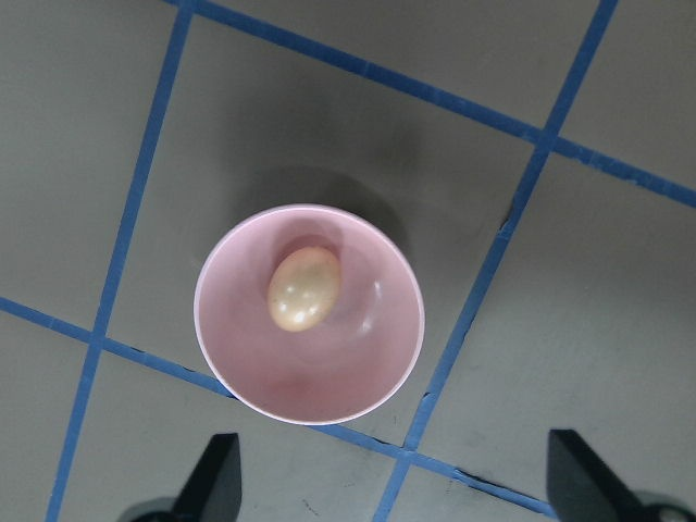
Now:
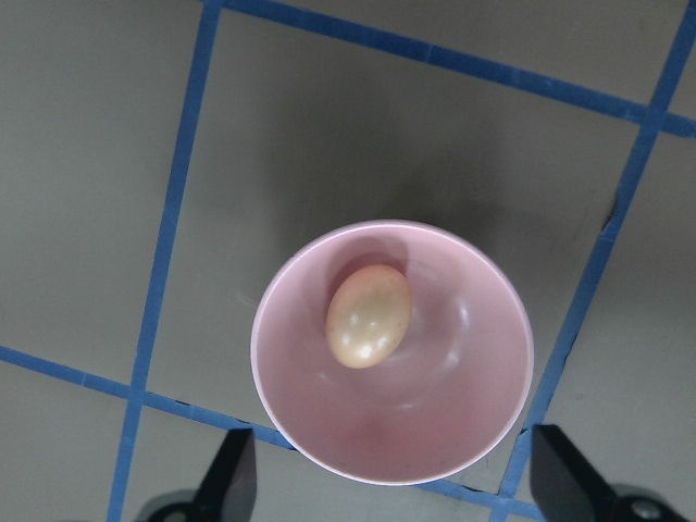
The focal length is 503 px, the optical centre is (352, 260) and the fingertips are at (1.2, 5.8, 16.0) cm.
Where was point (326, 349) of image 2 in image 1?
[266, 313]
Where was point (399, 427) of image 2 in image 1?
[318, 380]
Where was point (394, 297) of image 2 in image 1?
[327, 275]
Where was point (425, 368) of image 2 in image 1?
[345, 334]
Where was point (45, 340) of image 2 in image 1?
[19, 287]
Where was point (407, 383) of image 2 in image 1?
[331, 346]
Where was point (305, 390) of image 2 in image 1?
[242, 345]
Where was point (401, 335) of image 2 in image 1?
[330, 306]
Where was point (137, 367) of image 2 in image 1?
[99, 315]
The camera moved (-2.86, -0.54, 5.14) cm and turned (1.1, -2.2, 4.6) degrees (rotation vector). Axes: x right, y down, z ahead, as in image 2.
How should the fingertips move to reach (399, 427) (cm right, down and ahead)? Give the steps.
In image 1: (318, 380)
Lens distortion: small
Without the rotation = (318, 380) rotated by (-1.1, 2.2, -4.6) degrees = (347, 392)
Disparity in x = 347 - 399 = -52 px
Pixels from centre = 347 - 352 = -5 px
Depth = (focal length * move right - pixels from centre * move ahead) / disparity = (503 * (-2.86) - (-5) * 5.14) / (-52) = (-1438.58 - (-25.7)) / (-52) = -1412.88 / (-52) = 27.2 cm
Right of the camera = (x - centre x) * depth / focal length = (399 - 352) * 27.2 / 503 = 2.5 cm
Down from the camera = (y - centre y) * depth / focal length = (427 - 260) * 27.2 / 503 = 9.0 cm
From the fingertips = (right, down, depth) - fingertips = (2.5, 9.0, 27.2) - (1.2, 5.8, 16.0) = (1.3, 3.2, 11.2) cm
Between the fingers? no
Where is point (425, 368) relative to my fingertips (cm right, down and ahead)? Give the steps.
In image 1: (345, 334)
Lens distortion: small
Without the rotation = (345, 334) rotated by (-1.1, 2.2, -4.6) degrees = (371, 343)
Disparity in x = 371 - 425 = -54 px
Pixels from centre = 371 - 352 = 19 px
Depth = (focal length * move right - pixels from centre * move ahead) / disparity = (503 * (-2.86) - 19 * 5.14) / (-54) = (-1438.58 - 97.66) / (-54) = -1536.24 / (-54) = 28.4 cm
Right of the camera = (x - centre x) * depth / focal length = (425 - 352) * 28.4 / 503 = 4.1 cm
Down from the camera = (y - centre y) * depth / focal length = (368 - 260) * 28.4 / 503 = 6.1 cm
From the fingertips = (right, down, depth) - fingertips = (4.1, 6.1, 28.4) - (1.2, 5.8, 16.0) = (2.9, 0.3, 12.4) cm
Between the fingers? no
